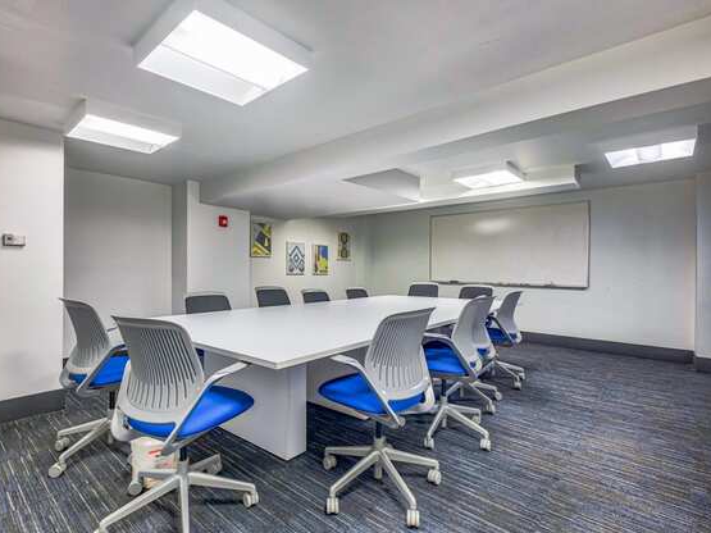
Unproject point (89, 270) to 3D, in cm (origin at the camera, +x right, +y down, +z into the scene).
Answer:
(-328, 6, 426)

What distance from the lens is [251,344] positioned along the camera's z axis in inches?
75.7

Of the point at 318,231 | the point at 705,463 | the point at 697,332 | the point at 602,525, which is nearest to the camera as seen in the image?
the point at 602,525

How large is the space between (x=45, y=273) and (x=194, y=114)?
1.87 m

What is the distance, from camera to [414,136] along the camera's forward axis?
2.90m

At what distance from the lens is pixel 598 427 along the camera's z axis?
9.37ft

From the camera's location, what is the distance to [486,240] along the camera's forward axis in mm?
6554

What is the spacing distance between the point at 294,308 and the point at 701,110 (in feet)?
11.8

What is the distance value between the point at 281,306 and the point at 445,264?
4.12 meters

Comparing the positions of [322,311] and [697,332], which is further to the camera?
[697,332]

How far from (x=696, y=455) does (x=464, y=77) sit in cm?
291

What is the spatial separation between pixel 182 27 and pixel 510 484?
2952 millimetres

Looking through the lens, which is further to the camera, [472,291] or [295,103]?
[472,291]

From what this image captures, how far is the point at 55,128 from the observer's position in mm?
2964

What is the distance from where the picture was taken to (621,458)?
7.87 ft

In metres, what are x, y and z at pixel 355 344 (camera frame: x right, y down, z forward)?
(0.00, 0.43, 1.97)

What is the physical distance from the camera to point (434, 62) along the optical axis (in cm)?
211

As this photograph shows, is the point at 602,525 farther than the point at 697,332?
No

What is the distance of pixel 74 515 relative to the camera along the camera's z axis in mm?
1690

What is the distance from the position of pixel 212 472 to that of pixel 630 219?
6087mm

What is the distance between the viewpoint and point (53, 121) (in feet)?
9.27

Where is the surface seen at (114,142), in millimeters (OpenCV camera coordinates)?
(-2162, -1107, 3115)

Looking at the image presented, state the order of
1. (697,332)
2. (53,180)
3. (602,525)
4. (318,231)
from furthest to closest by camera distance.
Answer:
(318,231), (697,332), (53,180), (602,525)
